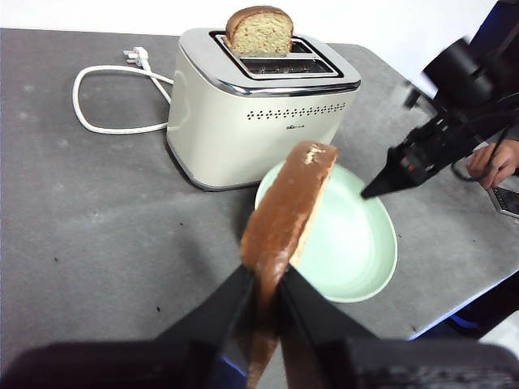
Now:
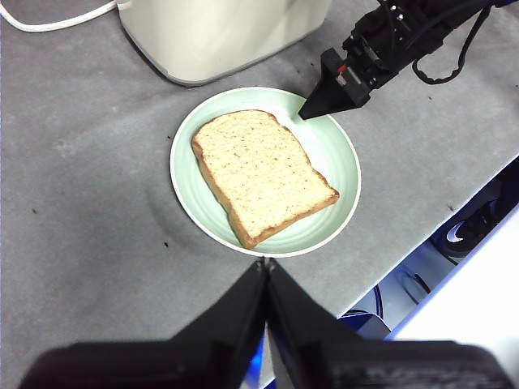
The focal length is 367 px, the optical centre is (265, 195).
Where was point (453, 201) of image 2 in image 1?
[416, 323]
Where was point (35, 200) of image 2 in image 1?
[59, 251]
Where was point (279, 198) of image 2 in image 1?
hidden
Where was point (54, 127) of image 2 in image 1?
[92, 200]
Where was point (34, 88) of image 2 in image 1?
[85, 170]
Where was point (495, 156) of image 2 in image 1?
[454, 292]
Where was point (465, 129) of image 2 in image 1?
[429, 266]
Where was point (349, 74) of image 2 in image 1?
moved
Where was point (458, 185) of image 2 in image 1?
[421, 310]
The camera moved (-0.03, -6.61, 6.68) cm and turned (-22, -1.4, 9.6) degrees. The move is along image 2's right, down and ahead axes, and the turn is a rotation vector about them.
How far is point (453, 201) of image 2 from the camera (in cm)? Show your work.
Match in image 1: (416, 323)
Lens distortion: small
Corrected for the turn = (416, 323) rotated by (22, 1.4, -9.6) degrees = (427, 152)
Shift in y = 152 - 201 = -49 px
Pixels from centre = 152 - 195 = -43 px
Depth = (focal length * move down - pixels from centre * move ahead) / shift = (367 * (-6.61) - (-43) * 6.68) / (-49) = (-2425.87 - (-287.24)) / (-49) = -2138.63 / (-49) = 43.6 cm
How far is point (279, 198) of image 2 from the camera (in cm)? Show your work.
Match in image 1: hidden, so can't triangulate
Depth: about 36.8 cm
